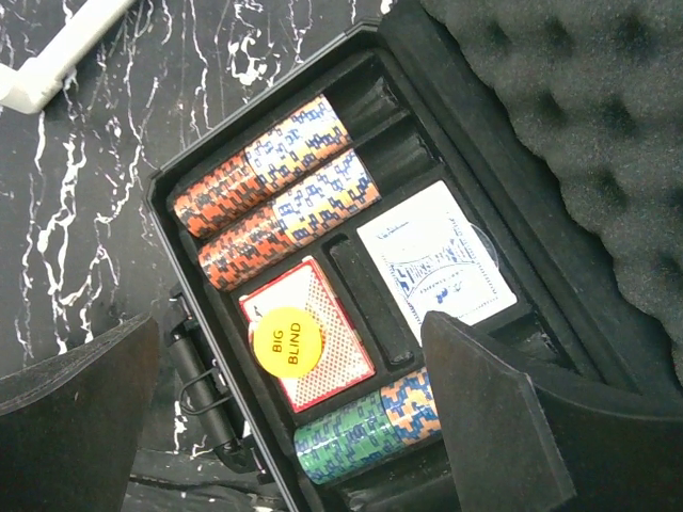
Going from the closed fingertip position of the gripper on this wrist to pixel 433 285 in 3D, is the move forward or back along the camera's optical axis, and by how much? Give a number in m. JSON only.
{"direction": "forward", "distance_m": 0.157}

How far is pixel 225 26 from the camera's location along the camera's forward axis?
38.2 centimetres

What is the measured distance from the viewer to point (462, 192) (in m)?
0.300

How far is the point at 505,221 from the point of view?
282 mm

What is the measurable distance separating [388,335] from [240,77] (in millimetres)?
239

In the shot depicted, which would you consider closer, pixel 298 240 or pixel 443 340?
pixel 443 340

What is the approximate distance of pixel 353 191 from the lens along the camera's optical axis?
0.304 meters

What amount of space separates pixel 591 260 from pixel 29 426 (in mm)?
267

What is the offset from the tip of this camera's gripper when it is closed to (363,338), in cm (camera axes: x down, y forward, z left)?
(3.6, 17.2, -3.1)

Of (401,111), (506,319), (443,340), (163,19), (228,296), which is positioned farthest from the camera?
(163,19)

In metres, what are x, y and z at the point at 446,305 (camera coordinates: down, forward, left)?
(0.032, 0.303, -0.066)

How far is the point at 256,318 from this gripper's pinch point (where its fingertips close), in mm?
187

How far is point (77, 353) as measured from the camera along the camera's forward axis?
0.337ft

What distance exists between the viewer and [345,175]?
30.3cm

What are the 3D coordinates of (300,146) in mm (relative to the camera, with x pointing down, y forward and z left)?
(-74, 314, 29)

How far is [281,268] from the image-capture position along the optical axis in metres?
0.333

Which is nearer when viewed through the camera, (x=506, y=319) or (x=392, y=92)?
(x=506, y=319)

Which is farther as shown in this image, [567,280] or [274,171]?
[274,171]

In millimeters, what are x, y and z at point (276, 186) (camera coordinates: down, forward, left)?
(-50, 328, 47)

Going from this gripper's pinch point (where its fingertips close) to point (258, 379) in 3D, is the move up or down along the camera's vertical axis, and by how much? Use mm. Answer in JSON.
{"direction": "down", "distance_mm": 66}

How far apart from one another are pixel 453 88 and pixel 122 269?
12.09 inches

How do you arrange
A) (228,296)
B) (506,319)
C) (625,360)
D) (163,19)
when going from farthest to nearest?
1. (163,19)
2. (228,296)
3. (506,319)
4. (625,360)

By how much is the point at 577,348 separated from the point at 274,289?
7.55 inches

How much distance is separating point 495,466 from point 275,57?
350 millimetres

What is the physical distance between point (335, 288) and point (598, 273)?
0.514 ft

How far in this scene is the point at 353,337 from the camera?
0.316m

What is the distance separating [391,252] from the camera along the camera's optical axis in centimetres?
31.4
